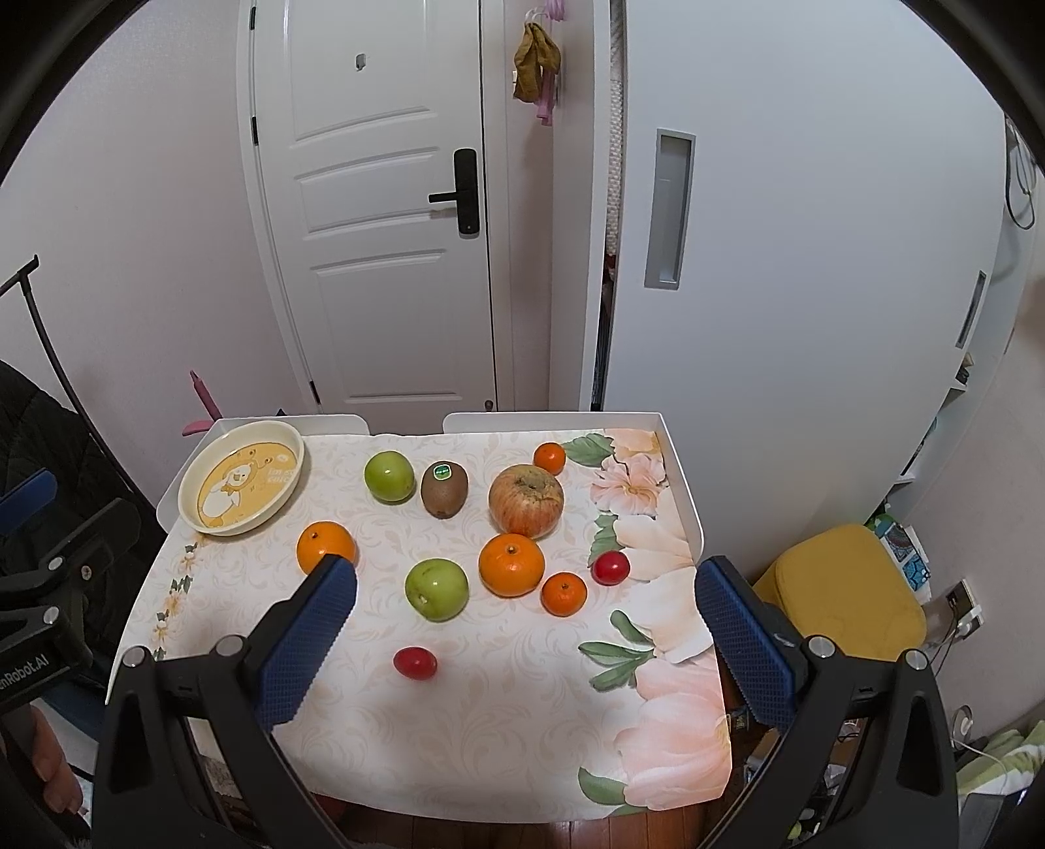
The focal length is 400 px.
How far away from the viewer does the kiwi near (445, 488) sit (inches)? Maybe 16in.
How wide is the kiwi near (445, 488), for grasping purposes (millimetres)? Probably around 50mm.
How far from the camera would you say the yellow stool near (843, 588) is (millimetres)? 605mm or so.
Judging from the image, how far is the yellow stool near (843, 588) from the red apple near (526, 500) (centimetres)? Roughly 77cm in a straight line.
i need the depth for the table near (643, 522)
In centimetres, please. I'd say 40cm.
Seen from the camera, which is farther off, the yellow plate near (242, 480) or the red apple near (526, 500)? The farther one is the yellow plate.
